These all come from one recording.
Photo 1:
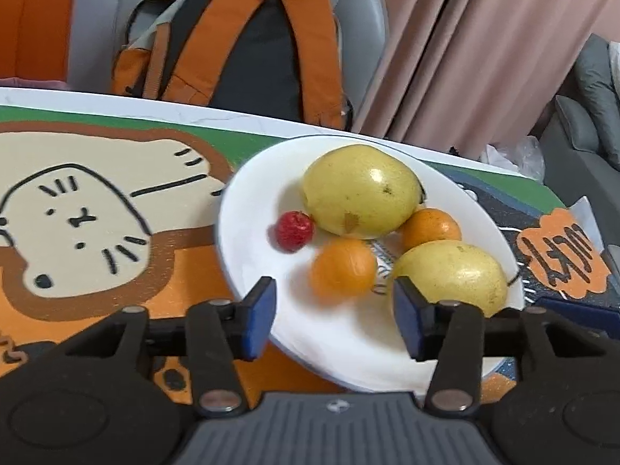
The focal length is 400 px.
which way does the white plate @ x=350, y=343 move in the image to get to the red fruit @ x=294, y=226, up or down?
up
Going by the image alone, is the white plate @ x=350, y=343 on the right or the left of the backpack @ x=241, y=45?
right
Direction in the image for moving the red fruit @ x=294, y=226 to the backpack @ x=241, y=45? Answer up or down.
up
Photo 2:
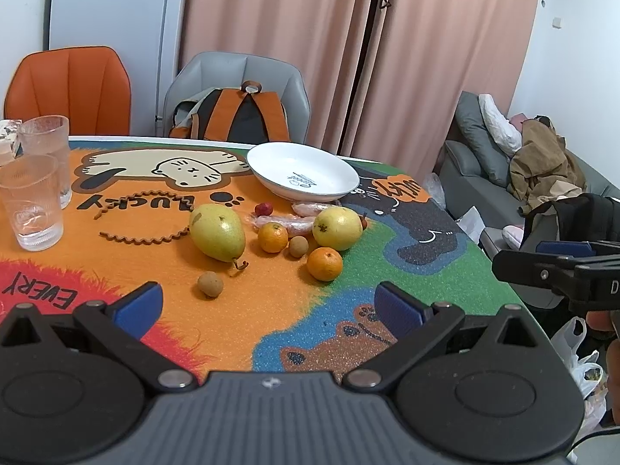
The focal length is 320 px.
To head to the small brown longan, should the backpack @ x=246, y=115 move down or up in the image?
down
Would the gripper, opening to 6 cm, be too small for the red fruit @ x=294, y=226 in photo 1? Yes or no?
no
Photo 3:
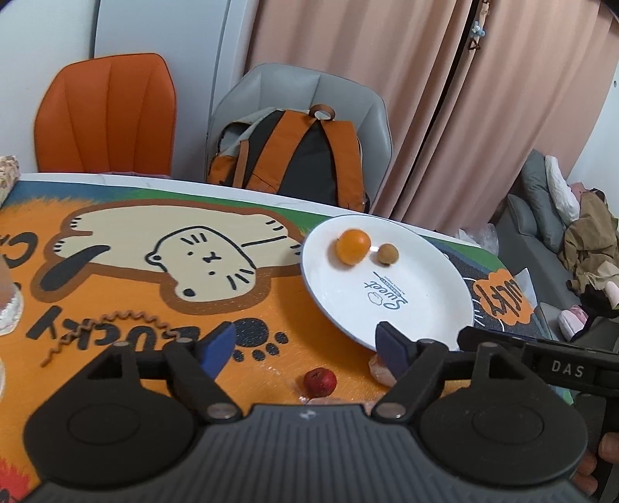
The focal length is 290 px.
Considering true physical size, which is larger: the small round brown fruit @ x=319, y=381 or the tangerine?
tangerine
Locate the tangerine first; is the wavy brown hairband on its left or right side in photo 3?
left
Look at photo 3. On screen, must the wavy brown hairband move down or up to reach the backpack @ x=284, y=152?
up
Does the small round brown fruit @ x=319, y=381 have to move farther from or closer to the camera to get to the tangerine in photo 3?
farther
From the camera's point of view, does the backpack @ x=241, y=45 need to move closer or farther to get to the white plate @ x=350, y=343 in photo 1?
closer
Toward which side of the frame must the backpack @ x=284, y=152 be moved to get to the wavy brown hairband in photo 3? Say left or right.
left
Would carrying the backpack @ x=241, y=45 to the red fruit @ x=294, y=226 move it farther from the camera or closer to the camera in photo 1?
closer
